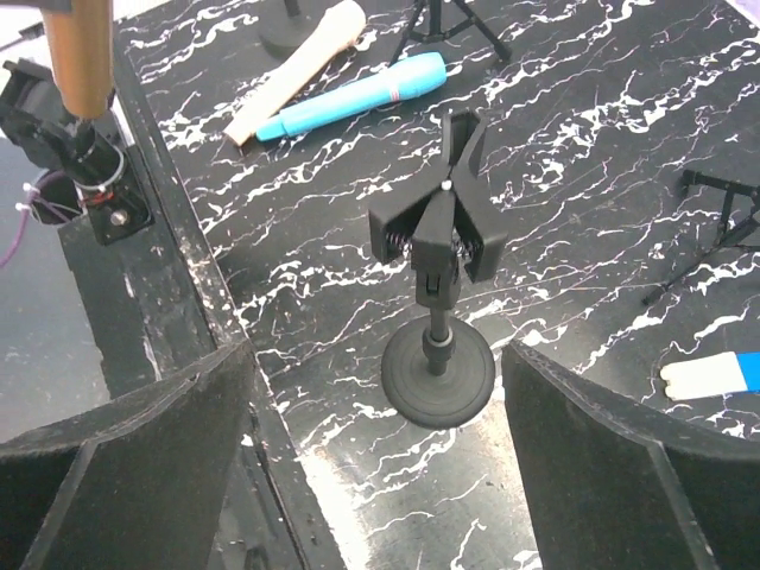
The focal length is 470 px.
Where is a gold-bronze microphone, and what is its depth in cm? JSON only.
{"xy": [80, 35], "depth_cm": 24.0}
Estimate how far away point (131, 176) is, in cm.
57.4
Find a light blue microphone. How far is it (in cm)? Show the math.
Position in the image: (416, 76)
Endpoints: (259, 128), (445, 66)
Apparent span = sqrt((445 - 259)**2 + (128 - 66)**2) = 196 px
Real span ~ 23.0 cm
Distance = focal length * real span / apparent span = 470 * 23.0 / 196 = 55.2 cm
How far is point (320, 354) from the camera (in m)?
0.475
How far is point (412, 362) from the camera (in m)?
0.460
